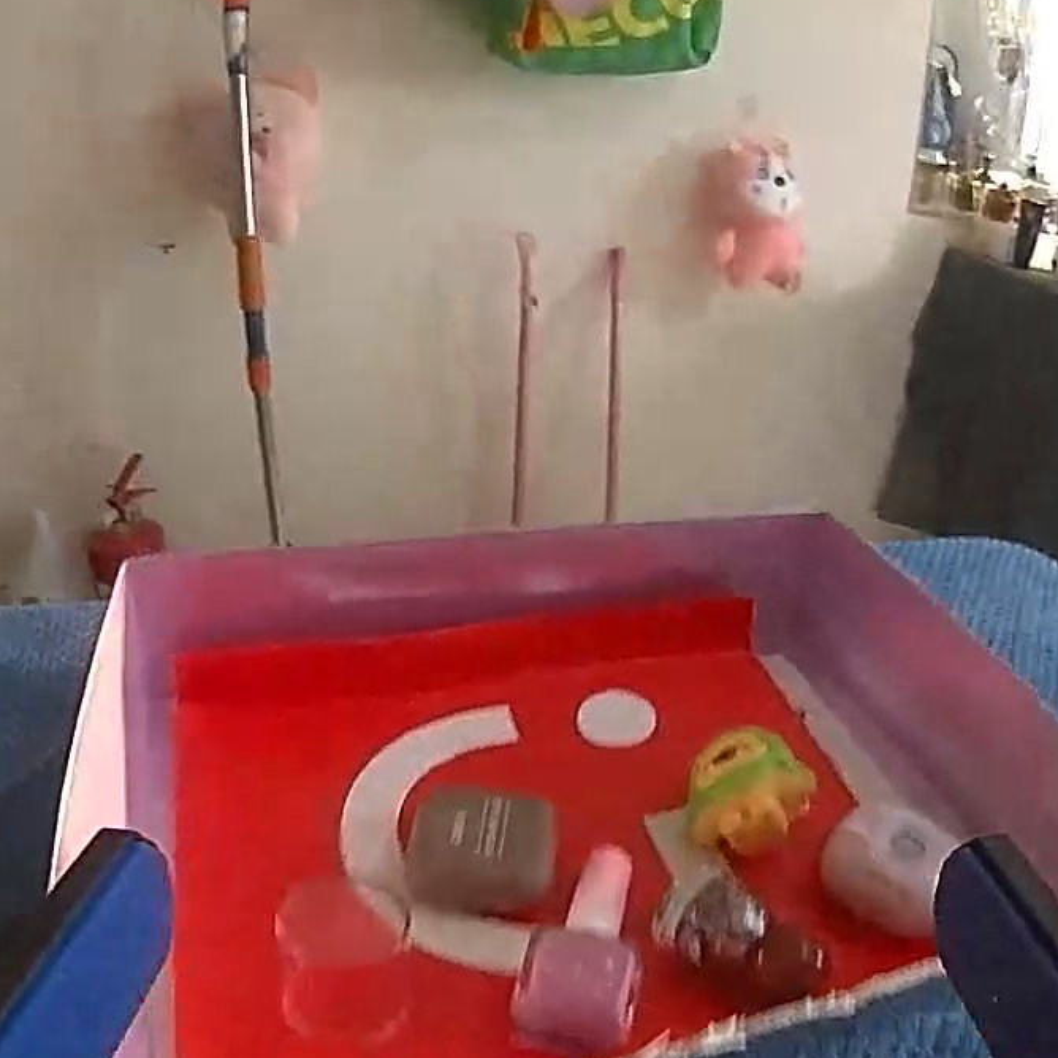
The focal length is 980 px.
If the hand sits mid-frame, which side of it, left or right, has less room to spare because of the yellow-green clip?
Right.
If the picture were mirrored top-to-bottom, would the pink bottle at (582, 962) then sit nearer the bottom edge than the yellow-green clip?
No.
